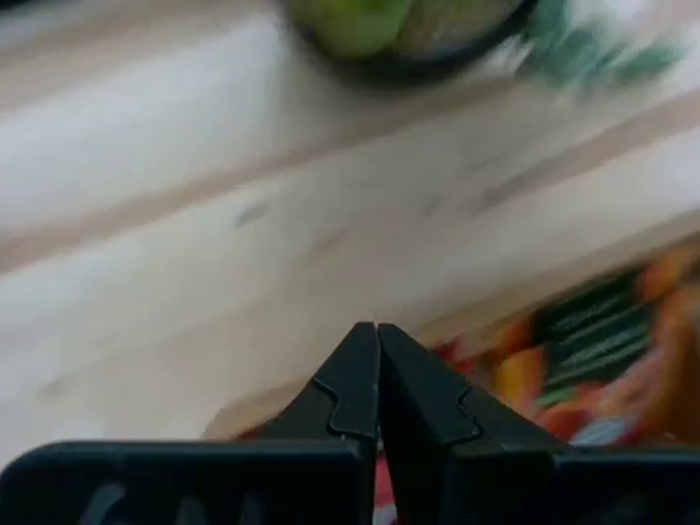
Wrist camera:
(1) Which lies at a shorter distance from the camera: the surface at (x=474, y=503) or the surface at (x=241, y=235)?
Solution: the surface at (x=474, y=503)
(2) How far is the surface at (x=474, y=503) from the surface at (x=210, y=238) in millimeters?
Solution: around 150 millimeters
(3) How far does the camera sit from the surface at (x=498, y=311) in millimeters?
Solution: around 192 millimeters
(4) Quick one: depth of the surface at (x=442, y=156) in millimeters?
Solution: around 195 millimeters
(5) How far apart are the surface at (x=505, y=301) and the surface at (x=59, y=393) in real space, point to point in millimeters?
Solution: around 174 millimeters
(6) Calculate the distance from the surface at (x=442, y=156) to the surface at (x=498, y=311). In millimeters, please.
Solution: around 67 millimeters
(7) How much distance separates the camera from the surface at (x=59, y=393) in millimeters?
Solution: around 169 millimeters
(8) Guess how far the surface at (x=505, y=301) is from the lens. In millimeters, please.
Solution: around 192 millimeters
